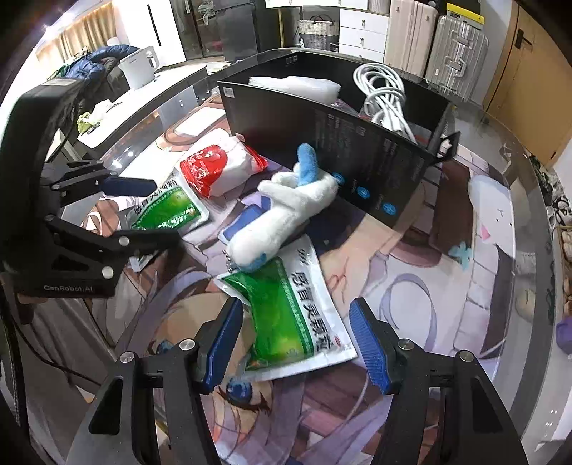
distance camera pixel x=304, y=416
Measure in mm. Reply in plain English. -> The distance between the camera and pixel x=304, y=416 comes out to 101 millimetres.
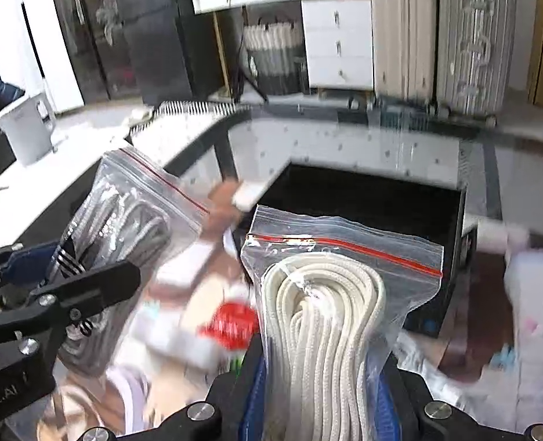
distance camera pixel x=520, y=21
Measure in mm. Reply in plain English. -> The distance between the camera and pixel x=520, y=21 comes out to 1382 millimetres.
